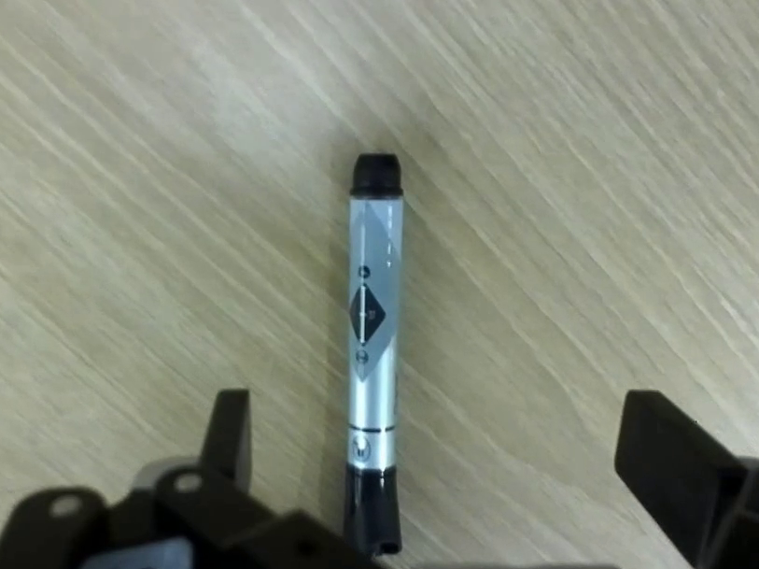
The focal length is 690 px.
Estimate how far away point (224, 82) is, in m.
0.20
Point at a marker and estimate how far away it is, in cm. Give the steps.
Location: (375, 204)
Endpoints: (348, 354), (396, 355)
Size in pixels = sqrt((396 - 348)^2 + (355 - 354)^2) = 48 px
Actual size: about 1.5 cm
Distance = focal length * actual size / size in pixels = 690 * 1.5 / 48 = 21.6 cm
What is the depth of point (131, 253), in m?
0.22
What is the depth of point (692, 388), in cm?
23.0
